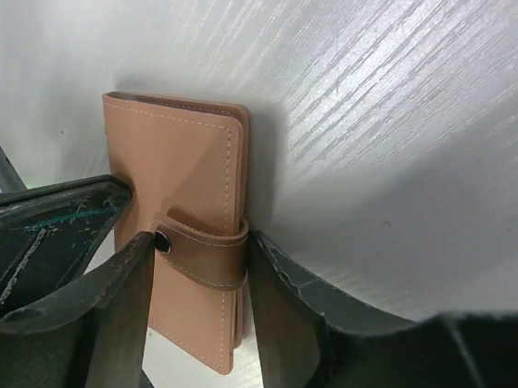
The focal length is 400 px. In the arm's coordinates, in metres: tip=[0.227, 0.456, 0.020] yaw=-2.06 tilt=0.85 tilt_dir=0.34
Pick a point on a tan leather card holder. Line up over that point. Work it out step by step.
Tan leather card holder: at (177, 138)
Where the gripper would land: (199, 238)
Gap right in the image ≈ -0.010 m
Gap up in the image ≈ 0.036 m
Image right, in the arm's axes = (cos(yaw), sin(yaw)) = (cos(-2.06), sin(-2.06)) = (-0.470, -0.883)
Image up, in the arm's axes = (-sin(yaw), cos(yaw)) = (0.883, -0.470)
Move = gap right × image right + gap up × image up = -0.010 × (-0.470, -0.883) + 0.036 × (0.883, -0.470) = (0.036, -0.008) m
Goal = tip + move = (0.227, 0.456) + (0.036, -0.008) = (0.263, 0.448) m
Length of the move = √(0.036² + (-0.008)²) = 0.037 m
Lined up before moving (within 0.02 m)? 0.037 ≥ 0.02, so no
